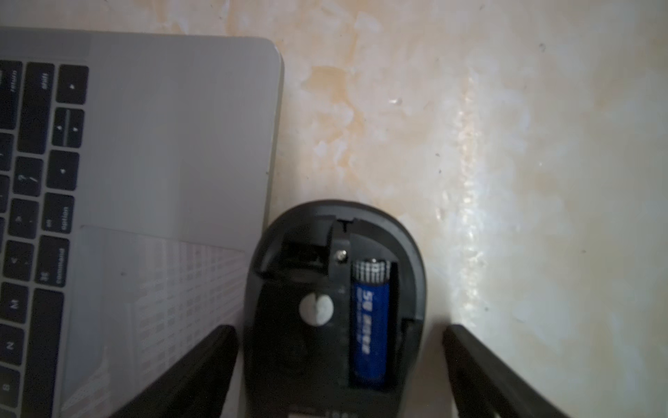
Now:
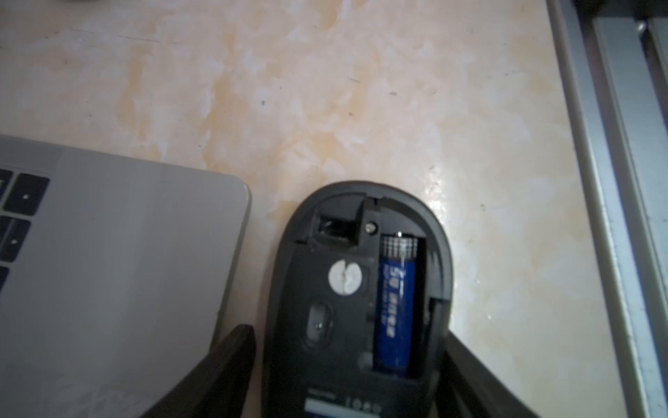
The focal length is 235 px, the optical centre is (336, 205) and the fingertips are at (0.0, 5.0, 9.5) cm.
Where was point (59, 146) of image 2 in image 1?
[86, 32]
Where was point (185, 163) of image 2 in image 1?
[207, 33]
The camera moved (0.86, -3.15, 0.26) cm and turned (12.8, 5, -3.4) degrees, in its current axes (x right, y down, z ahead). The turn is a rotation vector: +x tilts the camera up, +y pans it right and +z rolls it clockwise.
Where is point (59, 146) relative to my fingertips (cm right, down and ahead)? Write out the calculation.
In image 1: (86, 32)
Lens distortion: small
Corrected for the turn = (86, 32) rotated by (-12.8, -5, 3.4) degrees = (87, 77)
Shift in y = 77 − 146 = -69 px
Pixels from centre = 77 − 205 = -128 px
Depth = (focal length × move down − pixels from centre × move ahead) / shift = (235 × (-3.15) − (-128) × 0.26) / (-69) = (-740.25 − (-33.28)) / (-69) = -706.97 / (-69) = 10.2 cm
Right of the camera ≈ -12.1 cm
Down from the camera ≈ -2.4 cm
Offset = (right, down, depth) − fingertips = (-12.1, -2.4, 10.2) − (0.0, 5.0, 9.5) = (-12.1, -7.4, 0.7) cm
Would the fingertips close on that exact spot? no
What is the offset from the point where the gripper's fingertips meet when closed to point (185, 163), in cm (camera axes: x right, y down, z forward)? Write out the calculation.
In image 1: (207, 33)
Lens distortion: small, but non-square pixels can throw off triangulation
Depth by eye ≈ 11.6 cm
Right of the camera = (x − centre x) × depth / focal length = (185 − 336) × 11.6 / 235 = -7.5 cm
Down from the camera = (y − centre y) × depth / focal length = (163 − 205) × 11.6 / 235 = -2.1 cm
Offset = (right, down, depth) − fingertips = (-7.5, -2.1, 11.6) − (0.0, 5.0, 9.5) = (-7.5, -7.1, 2.1) cm
Would the fingertips close on that exact spot? no
